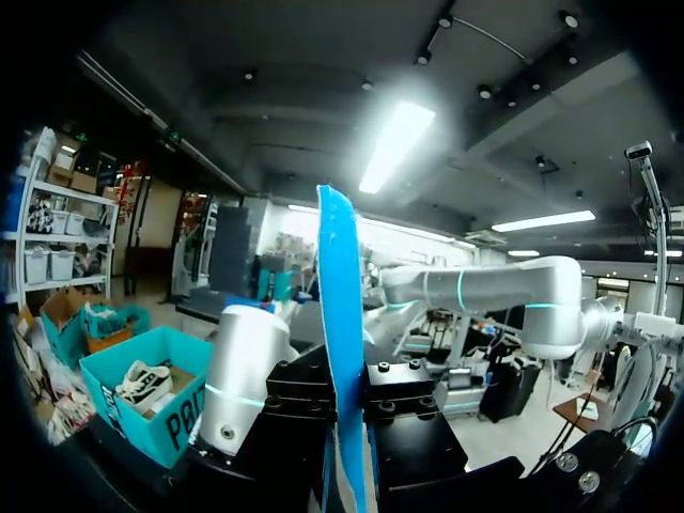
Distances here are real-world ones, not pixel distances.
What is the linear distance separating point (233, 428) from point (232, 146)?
4.096 meters

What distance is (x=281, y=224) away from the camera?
4524 millimetres

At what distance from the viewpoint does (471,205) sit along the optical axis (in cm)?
363.7

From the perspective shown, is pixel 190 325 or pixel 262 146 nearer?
pixel 190 325

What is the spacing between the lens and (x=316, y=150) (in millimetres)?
3065

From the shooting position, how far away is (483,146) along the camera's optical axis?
5.521ft

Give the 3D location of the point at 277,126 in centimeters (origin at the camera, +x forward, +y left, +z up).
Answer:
(258.2, 97.4, 186.9)

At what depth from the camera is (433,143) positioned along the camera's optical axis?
2.222 metres

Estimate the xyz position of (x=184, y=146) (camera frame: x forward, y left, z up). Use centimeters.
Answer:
(251.0, 259.1, 183.3)

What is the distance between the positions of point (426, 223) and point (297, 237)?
8.588ft

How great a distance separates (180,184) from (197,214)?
68.8 centimetres

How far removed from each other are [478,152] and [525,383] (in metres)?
2.254

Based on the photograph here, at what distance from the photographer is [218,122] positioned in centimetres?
257.7

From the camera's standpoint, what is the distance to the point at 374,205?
4352 millimetres

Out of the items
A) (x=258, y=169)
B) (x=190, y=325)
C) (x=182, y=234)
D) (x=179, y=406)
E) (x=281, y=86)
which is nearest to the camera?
(x=179, y=406)

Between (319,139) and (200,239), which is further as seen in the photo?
(200,239)

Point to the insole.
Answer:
(342, 353)

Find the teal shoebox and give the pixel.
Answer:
[150,395]

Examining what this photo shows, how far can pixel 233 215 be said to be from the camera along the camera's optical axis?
1.580 meters
